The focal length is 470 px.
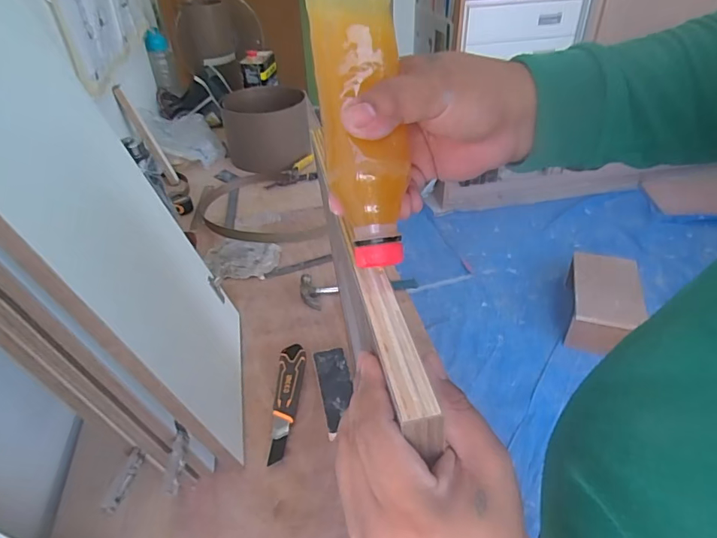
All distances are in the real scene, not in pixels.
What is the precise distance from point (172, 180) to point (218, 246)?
44.7 centimetres

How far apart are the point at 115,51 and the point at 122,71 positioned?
0.260 ft

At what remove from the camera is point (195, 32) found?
5.928 feet

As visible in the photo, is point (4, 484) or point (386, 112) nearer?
point (386, 112)

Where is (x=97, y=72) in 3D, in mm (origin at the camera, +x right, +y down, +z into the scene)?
(-624, -470, 1115)

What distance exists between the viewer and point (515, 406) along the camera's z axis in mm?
1468

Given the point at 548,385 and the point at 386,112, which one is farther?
the point at 548,385

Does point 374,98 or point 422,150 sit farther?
point 422,150

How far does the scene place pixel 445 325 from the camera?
5.713 ft

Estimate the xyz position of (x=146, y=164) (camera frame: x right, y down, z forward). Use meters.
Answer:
(-0.495, -0.244, 1.092)

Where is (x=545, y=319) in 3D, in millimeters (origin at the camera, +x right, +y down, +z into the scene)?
(708, 192, 1769)

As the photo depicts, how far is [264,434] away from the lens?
0.739 m

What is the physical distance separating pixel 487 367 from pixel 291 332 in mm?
915

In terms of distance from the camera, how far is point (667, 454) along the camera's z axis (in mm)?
228

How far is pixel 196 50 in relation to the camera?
1875 mm

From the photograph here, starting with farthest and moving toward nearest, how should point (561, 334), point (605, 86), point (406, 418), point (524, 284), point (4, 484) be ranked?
point (524, 284) > point (561, 334) > point (4, 484) > point (605, 86) > point (406, 418)

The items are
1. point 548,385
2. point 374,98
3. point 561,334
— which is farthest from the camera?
point 561,334

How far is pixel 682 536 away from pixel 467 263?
189.2 cm

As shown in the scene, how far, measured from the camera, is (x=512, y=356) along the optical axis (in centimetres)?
164.2

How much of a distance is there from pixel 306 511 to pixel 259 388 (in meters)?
0.234

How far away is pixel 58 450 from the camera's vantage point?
681mm

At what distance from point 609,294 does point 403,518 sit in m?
1.657

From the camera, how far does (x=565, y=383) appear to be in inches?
60.36
